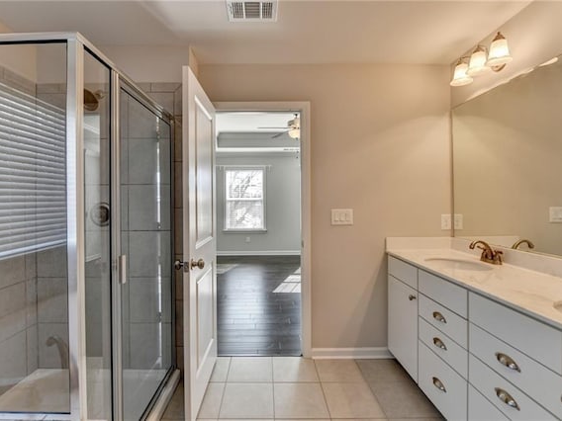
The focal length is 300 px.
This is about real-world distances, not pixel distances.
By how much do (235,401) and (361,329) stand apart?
45.4 inches

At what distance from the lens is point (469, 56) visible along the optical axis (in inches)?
86.8

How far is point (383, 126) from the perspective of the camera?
2498 mm

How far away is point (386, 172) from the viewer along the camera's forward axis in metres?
2.51

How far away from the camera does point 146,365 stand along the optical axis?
6.13ft

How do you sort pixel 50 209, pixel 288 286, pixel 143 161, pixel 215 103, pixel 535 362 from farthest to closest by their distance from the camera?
1. pixel 288 286
2. pixel 215 103
3. pixel 143 161
4. pixel 50 209
5. pixel 535 362

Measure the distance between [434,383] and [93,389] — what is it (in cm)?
180

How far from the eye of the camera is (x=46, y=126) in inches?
61.9

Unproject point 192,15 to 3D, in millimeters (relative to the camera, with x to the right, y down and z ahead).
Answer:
(-548, -1209, 1852)

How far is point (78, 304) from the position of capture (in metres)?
1.16

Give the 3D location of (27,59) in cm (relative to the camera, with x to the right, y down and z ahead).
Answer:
(-113, -67, 134)

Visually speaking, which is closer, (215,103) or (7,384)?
(7,384)

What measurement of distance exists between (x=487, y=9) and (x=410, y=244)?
167cm

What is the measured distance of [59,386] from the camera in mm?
1471

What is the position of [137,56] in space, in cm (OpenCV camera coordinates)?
(-107, -114, 222)

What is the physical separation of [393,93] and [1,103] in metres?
2.65

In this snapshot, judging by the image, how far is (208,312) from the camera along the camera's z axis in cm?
216

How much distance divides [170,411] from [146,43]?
8.28ft

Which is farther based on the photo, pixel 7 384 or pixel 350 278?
pixel 350 278

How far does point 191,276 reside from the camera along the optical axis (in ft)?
5.56

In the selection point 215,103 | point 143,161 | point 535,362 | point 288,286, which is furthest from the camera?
point 288,286

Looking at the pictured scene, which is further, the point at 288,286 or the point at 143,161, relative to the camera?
the point at 288,286

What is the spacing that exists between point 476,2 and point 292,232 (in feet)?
19.4
